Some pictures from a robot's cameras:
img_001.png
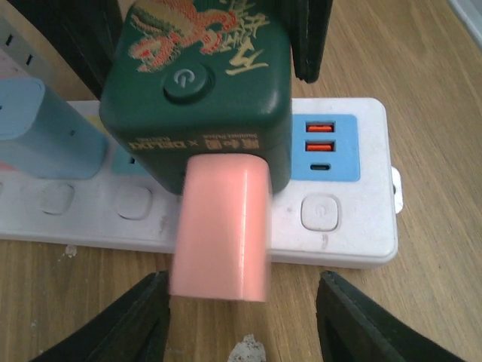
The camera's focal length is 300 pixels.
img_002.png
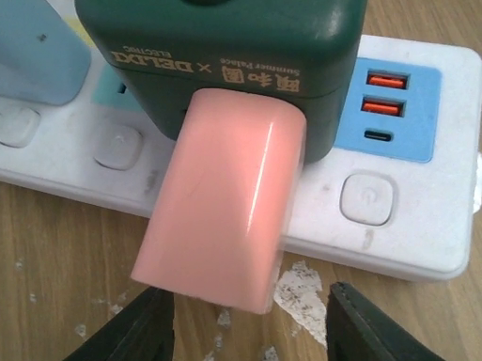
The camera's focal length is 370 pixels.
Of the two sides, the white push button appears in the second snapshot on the right.
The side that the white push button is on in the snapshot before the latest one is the right.
